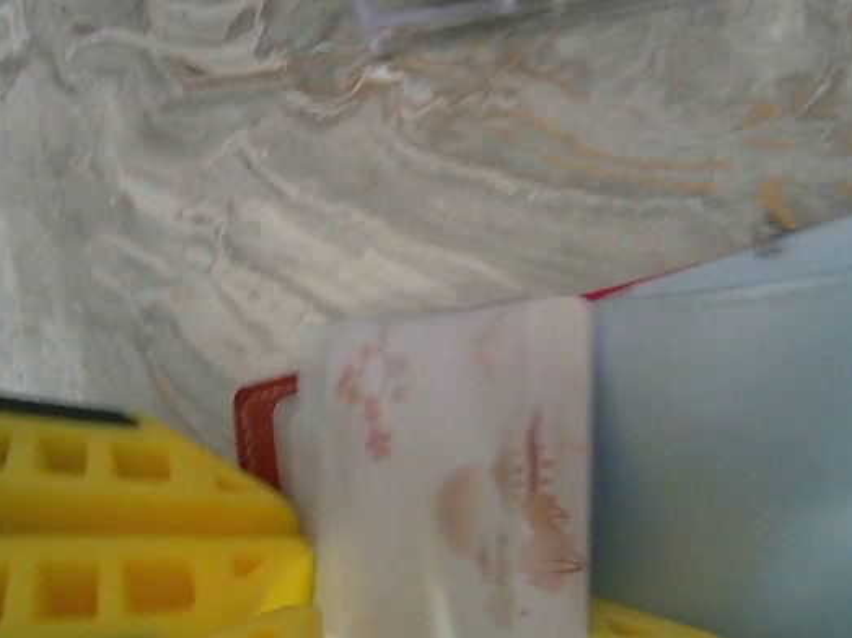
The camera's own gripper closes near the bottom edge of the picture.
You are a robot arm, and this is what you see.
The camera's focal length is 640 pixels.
What depth would a depth sensor at the camera report for the pale card at pixel (456,487) in centimetres? Just the number.
9.0
Q: in the tool frame, how should the end effector translate to align with the pale card at pixel (456,487) in centimetres?
0.2 to the right and 2.1 up
